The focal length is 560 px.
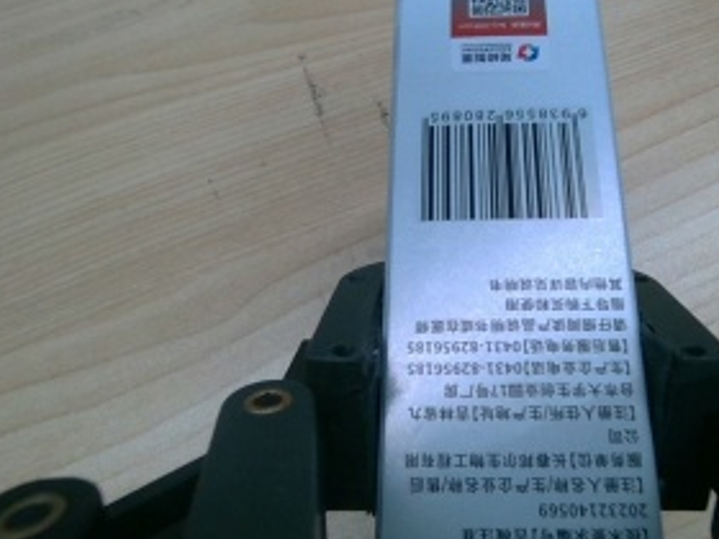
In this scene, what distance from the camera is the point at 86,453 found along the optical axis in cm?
17.4

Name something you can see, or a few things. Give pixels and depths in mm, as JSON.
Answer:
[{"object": "carton", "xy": [507, 288], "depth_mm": 79}]

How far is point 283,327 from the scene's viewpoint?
0.576 ft

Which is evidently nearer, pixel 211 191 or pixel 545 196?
pixel 545 196

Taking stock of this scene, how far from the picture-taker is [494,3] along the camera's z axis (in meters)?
0.097

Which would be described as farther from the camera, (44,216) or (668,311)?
(44,216)

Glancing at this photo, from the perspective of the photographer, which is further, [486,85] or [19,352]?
[19,352]

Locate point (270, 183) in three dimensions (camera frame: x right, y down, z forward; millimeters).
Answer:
(-29, -29, 195)

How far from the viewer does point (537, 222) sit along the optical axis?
8.2 cm

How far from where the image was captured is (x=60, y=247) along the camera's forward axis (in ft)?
0.663

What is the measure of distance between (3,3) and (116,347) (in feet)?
0.538

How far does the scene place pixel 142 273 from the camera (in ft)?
0.631

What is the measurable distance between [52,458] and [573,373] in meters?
0.162

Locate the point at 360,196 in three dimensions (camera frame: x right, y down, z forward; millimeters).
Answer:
(1, -24, 187)

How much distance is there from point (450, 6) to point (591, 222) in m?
0.048

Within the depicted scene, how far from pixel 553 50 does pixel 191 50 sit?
6.66 inches

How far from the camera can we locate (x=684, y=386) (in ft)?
0.228

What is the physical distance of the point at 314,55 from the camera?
8.32 inches
